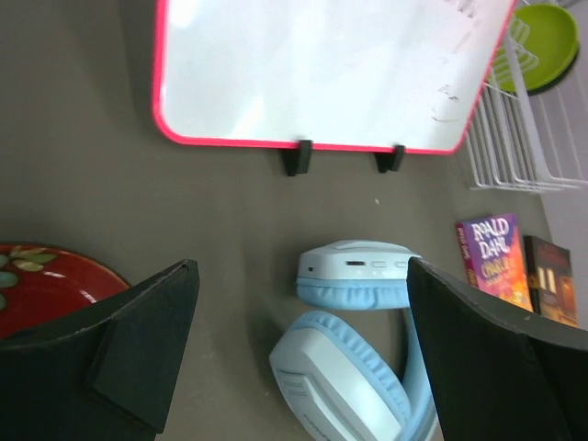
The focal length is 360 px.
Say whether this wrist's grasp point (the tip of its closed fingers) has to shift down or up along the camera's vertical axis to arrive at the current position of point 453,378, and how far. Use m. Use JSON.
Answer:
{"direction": "down", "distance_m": 0.026}

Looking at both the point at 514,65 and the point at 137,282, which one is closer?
the point at 137,282

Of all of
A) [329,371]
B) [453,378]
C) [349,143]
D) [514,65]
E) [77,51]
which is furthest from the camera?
[514,65]

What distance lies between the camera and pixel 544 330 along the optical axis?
2.95 inches

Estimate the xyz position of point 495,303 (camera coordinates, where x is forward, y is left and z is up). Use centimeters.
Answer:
(9.4, -5.2, -2.2)

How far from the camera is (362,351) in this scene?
242mm

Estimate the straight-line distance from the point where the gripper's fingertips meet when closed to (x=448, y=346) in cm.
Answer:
6.4

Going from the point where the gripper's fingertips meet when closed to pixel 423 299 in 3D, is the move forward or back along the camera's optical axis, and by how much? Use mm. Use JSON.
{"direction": "back", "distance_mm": 21}

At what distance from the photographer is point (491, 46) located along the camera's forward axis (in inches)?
17.46

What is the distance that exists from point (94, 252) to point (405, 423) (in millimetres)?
240

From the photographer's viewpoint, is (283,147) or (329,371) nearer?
(329,371)

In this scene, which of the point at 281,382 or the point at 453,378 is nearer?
the point at 453,378

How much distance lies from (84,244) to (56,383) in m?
0.195

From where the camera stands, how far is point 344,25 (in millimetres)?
301

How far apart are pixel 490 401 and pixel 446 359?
0.025 metres

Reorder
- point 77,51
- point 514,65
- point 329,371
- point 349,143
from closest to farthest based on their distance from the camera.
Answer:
point 329,371
point 77,51
point 349,143
point 514,65

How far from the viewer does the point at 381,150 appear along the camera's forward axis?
0.400m

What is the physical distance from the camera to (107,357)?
0.082 metres

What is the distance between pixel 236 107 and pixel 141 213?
0.347 feet

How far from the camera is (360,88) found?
34.2 cm

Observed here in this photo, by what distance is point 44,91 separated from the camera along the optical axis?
9.38 inches

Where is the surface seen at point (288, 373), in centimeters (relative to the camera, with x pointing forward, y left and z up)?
(25.0, 0.8, -10.7)

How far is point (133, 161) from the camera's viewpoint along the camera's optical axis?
264 mm

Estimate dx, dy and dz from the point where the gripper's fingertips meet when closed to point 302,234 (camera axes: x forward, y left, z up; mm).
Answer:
(194, -3, 6)

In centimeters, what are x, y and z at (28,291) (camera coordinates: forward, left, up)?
(20.4, 15.6, -4.1)

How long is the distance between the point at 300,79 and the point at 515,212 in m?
0.531

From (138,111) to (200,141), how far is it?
5.6cm
